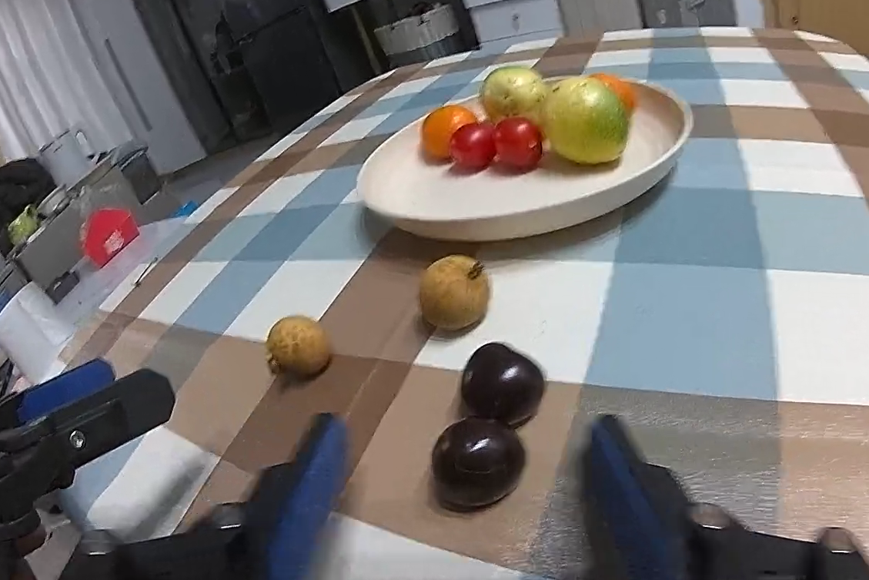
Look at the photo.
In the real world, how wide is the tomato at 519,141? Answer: 27 millimetres
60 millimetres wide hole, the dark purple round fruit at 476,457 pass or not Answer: yes
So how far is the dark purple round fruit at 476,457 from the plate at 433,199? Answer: 187 millimetres
